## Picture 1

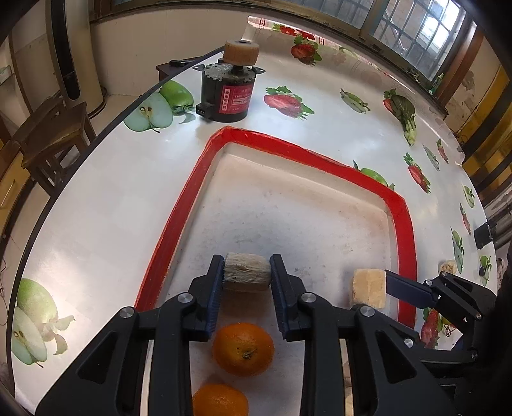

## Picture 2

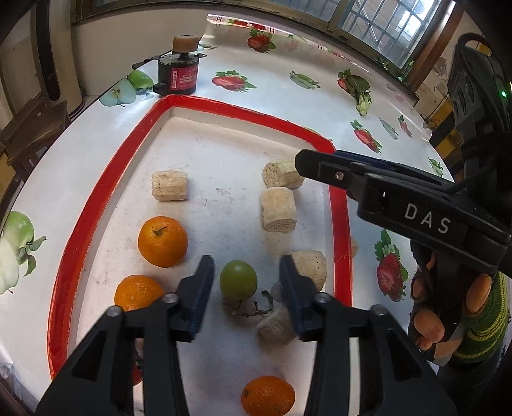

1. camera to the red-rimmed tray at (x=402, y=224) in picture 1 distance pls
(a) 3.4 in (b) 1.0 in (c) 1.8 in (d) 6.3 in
(d) 6.3 in
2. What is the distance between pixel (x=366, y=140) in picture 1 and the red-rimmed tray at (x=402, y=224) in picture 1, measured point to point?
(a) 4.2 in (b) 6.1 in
(b) 6.1 in
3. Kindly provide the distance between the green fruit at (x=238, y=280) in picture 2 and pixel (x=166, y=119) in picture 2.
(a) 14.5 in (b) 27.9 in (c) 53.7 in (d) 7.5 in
(d) 7.5 in
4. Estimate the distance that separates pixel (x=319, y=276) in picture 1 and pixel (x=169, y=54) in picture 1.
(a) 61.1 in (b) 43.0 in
(a) 61.1 in
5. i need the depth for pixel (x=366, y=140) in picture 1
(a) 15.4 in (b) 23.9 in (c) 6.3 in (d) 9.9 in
(d) 9.9 in
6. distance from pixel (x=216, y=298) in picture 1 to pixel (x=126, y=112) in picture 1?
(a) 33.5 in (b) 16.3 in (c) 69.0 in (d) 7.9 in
(d) 7.9 in
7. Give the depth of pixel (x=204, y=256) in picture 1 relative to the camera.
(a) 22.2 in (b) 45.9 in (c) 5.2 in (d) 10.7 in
(c) 5.2 in
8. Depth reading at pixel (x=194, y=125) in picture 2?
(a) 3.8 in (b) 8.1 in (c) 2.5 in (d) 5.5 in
(b) 8.1 in
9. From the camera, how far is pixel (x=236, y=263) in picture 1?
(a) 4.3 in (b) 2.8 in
(a) 4.3 in
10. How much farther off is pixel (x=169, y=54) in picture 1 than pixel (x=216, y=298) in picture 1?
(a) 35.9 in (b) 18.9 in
(a) 35.9 in
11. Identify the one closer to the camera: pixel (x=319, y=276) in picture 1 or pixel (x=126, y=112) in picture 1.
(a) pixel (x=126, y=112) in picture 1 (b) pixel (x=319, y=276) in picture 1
(b) pixel (x=319, y=276) in picture 1
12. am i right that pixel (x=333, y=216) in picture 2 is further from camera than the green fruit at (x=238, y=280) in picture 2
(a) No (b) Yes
(b) Yes
